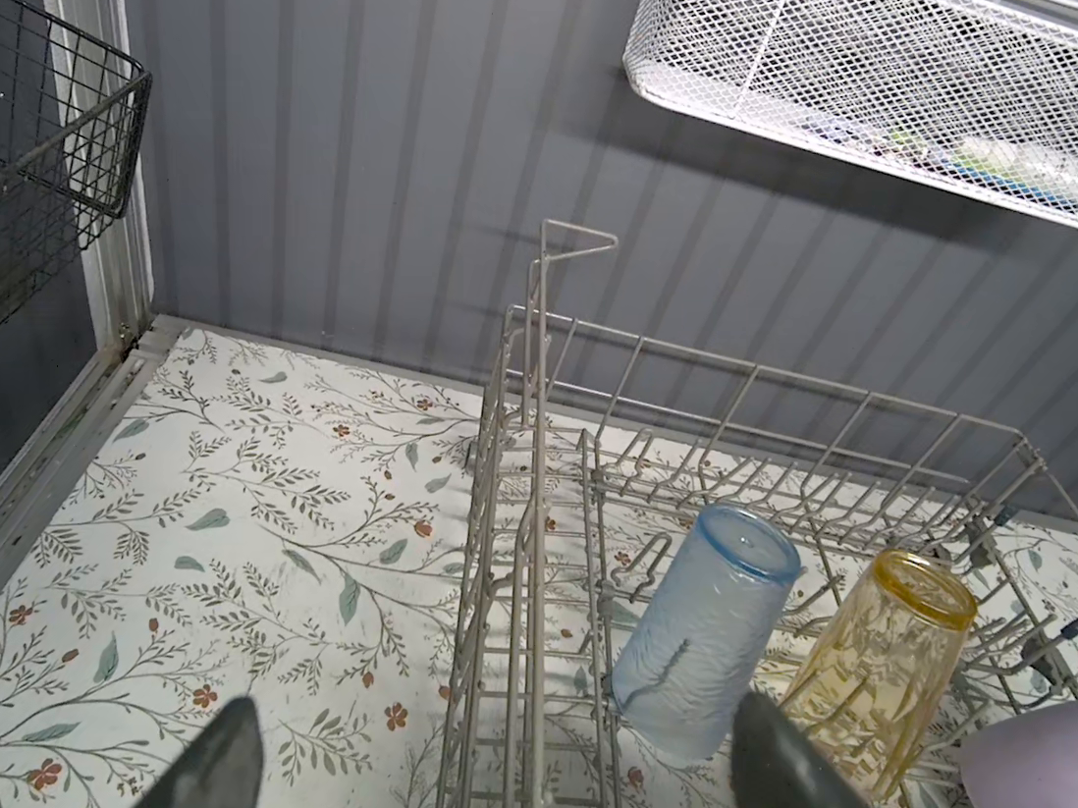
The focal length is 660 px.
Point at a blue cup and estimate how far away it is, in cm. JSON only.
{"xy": [694, 651], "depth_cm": 41.1}
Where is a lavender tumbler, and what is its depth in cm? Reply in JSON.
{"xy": [1067, 774], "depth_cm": 41.7}
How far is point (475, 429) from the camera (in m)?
0.678
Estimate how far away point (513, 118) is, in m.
0.582
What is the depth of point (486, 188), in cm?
62.3
